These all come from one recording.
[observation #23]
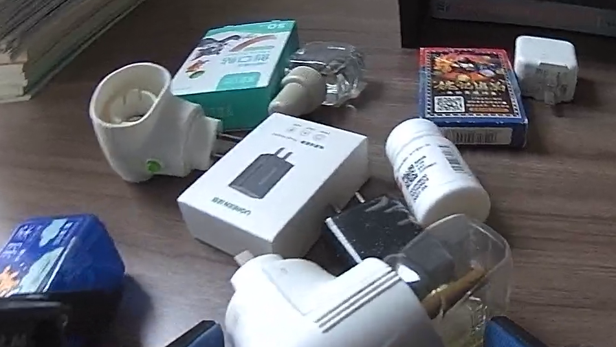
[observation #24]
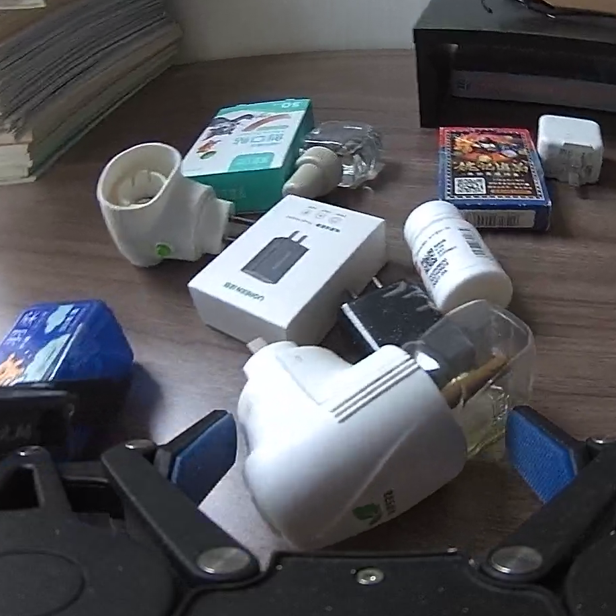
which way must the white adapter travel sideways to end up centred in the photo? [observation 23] Right.
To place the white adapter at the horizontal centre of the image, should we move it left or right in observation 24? Right.
